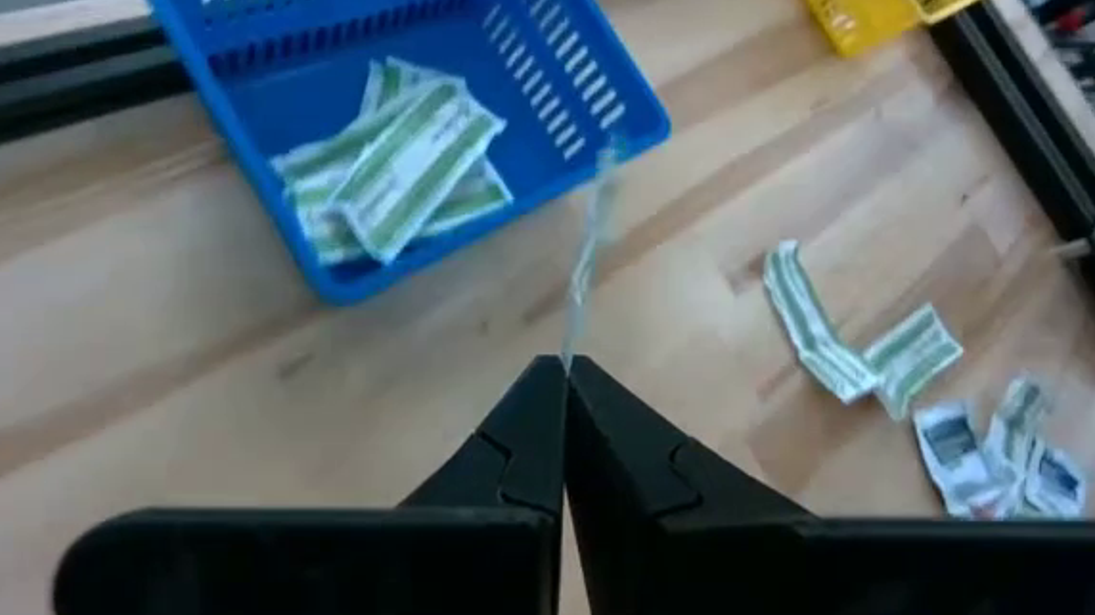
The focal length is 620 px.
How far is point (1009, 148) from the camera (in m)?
0.474
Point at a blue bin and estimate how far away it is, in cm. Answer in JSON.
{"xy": [280, 12], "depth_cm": 21.9}
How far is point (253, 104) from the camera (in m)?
0.234
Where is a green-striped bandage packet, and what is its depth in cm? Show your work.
Position in the image: (910, 357)
Edges: (889, 332), (927, 383)
Apparent size = √((927 - 889)² + (383 - 332)²) = 64 px
True size ≈ 3.6 cm
Distance = focal length × true size / apparent size = 620 × 3.6 / 64 = 34.9 cm
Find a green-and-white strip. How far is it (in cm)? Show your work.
Position in the image: (416, 159)
Edges: (377, 137), (446, 194)
Apparent size = √((446 - 377)² + (194 - 137)²) = 89 px
True size ≈ 3.4 cm
Distance = focal length × true size / apparent size = 620 × 3.4 / 89 = 23.7 cm
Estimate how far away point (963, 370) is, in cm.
37.3
